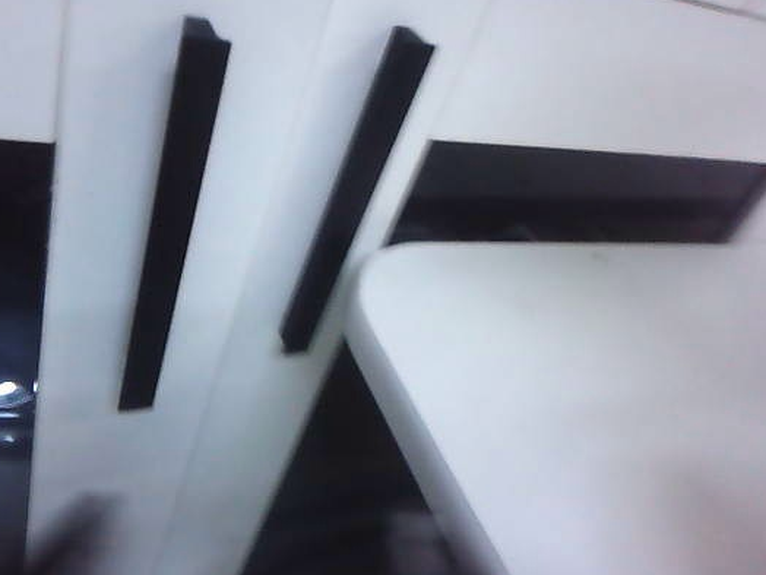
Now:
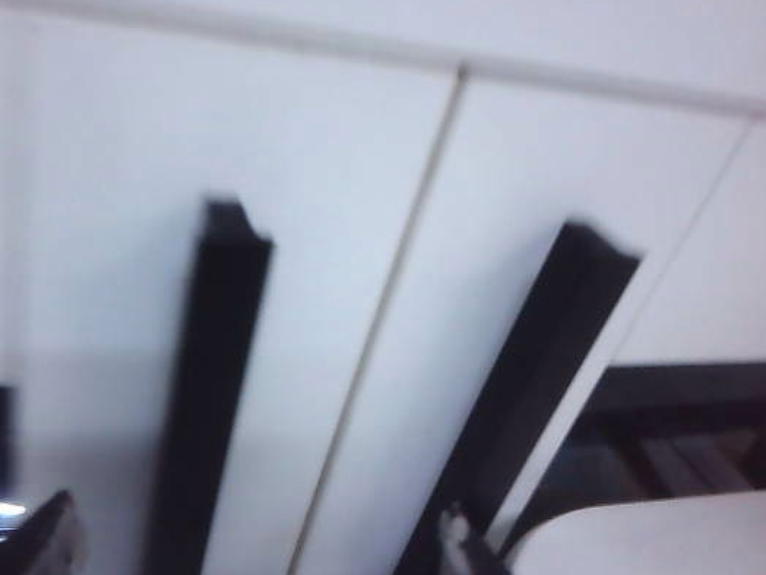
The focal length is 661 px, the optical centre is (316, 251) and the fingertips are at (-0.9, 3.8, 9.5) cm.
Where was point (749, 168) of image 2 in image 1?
out of view
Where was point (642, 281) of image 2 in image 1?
[443, 72]
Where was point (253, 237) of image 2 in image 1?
[217, 39]
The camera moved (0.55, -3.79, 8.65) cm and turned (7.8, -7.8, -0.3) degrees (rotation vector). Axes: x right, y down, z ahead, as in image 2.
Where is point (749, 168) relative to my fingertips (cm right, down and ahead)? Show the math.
Match in image 1: out of view, so can't triangulate
Estimated depth ≈ 14.5 cm
Right of the camera = (x − centre x) × depth ÷ focal length = (749 − 316) × 14.5 ÷ 661 = 9.5 cm
Down from the camera = (y − centre y) × depth ÷ focal length = (168 − 251) × 14.5 ÷ 661 = -1.8 cm
From the fingertips = (right, down, depth) − fingertips = (9.5, -1.8, 14.5) − (-0.9, 3.8, 9.5) = (10.4, -5.6, 5.0) cm
Would closing now pinch that exact spot? no
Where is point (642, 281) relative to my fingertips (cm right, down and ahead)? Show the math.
Match in image 1: (443, 72)
Lens distortion: small
Corrected for the turn = (443, 72) rotated by (-7.8, 7.8, 0.3) degrees = (535, 162)
Shift in y = 162 − 281 = -119 px
Pixels from centre = 162 − 251 = -89 px
Depth = (focal length × move down − pixels from centre × move ahead) ÷ shift = (661 × (-3.79) − (-89) × 8.65) ÷ (-119) = (-2505.19 − (-769.85)) ÷ (-119) = -1735.34 ÷ (-119) = 14.6 cm
Right of the camera = (x − centre x) × depth ÷ focal length = (642 − 316) × 14.6 ÷ 661 = 7.2 cm
Down from the camera = (y − centre y) × depth ÷ focal length = (281 − 251) × 14.6 ÷ 661 = 0.7 cm
From the fingertips = (right, down, depth) − fingertips = (7.2, 0.7, 14.6) − (-0.9, 3.8, 9.5) = (8.1, -3.1, 5.1) cm
Would closing now pinch that exact spot? no
